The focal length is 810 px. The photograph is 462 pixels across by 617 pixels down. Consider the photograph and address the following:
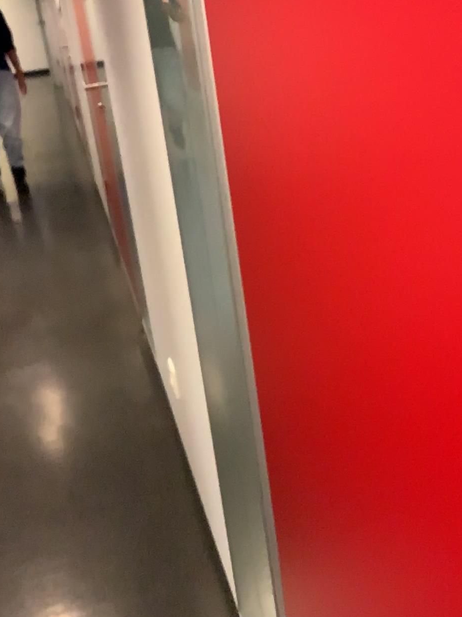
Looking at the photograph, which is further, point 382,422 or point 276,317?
point 276,317

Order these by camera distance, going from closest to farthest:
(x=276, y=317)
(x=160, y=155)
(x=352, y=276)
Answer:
(x=352, y=276) < (x=276, y=317) < (x=160, y=155)

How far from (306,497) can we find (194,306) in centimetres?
77

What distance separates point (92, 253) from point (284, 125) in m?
4.17

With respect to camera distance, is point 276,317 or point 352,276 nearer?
point 352,276

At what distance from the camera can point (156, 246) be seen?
2130 mm

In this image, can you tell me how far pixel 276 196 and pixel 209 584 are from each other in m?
1.53

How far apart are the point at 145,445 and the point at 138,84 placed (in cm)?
134

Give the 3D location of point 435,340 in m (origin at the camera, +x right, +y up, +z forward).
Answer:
(0.11, -0.02, 0.46)

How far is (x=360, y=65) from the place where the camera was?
0.47m

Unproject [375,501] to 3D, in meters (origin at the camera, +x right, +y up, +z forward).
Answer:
(0.11, -0.15, 0.64)

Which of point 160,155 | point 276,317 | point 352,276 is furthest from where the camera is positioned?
point 160,155

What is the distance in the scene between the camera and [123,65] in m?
1.64

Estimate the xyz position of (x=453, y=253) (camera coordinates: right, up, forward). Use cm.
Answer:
(11, 3, 41)

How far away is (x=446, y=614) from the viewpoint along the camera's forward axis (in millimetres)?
535

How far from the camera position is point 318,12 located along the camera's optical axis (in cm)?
52

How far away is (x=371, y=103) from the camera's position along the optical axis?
470mm

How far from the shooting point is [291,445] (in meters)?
0.91

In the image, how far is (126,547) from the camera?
7.25 feet

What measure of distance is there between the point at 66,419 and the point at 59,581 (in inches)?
32.5

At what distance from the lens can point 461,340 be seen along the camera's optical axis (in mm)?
423

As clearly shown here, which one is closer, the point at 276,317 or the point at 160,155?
the point at 276,317

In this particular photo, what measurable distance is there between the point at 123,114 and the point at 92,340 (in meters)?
1.77
